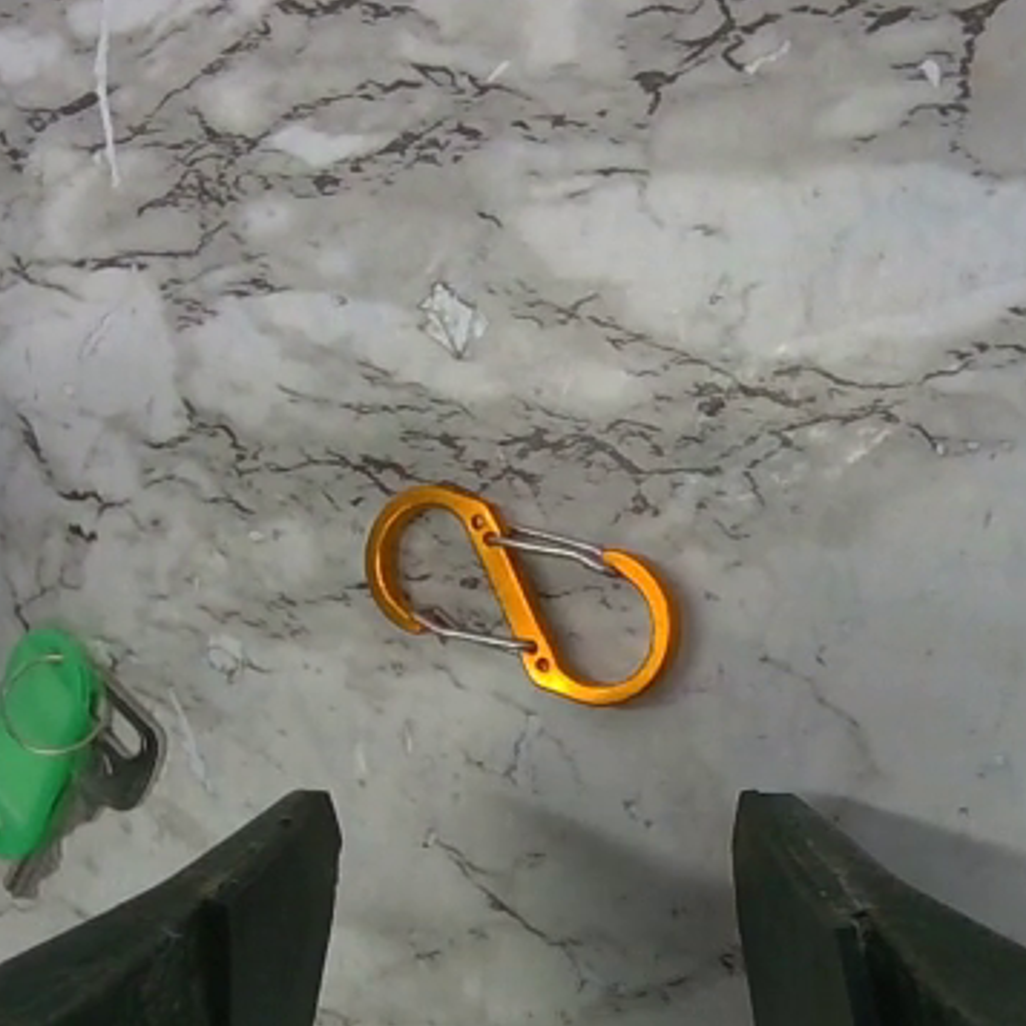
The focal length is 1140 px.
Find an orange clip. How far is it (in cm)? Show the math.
Location: (495, 538)
Opposite edges: (499, 648), (543, 532)
Size in pixels = √((543 - 499)² + (648 - 532)²) = 124 px
Actual size ≈ 1.9 cm
Distance from the camera = focal length · actual size / size in pixels = 1140 · 1.9 / 124 = 17.5 cm
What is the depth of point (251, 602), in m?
0.189
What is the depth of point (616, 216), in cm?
15.6
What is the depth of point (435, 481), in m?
0.172
